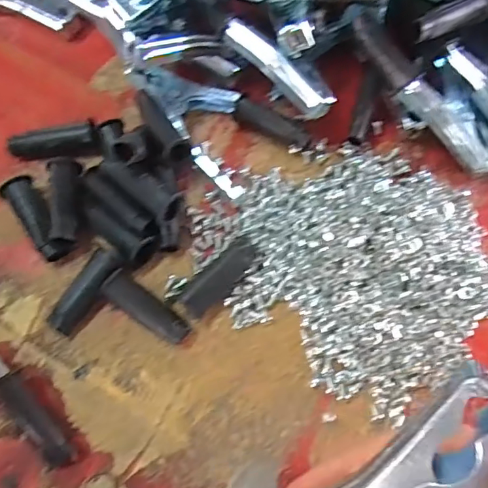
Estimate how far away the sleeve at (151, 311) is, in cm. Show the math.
Endpoints: (107, 278), (184, 339)
Real size ≈ 6.4 cm
Size in pixels = sqrt((184 - 107)^2 + (339 - 278)^2) = 98 px
Focal length ≈ 490 px
Depth = focal length * real size / size in pixels = 490 * 6.4 / 98 = 32.0 cm
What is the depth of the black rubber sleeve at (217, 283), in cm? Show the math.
Endpoints: (184, 308), (255, 248)
Real size ≈ 6.2 cm
Size in pixels = sqrt((255 - 184)^2 + (308 - 248)^2) = 93 px
Depth = focal length * real size / size in pixels = 490 * 6.2 / 93 = 32.7 cm
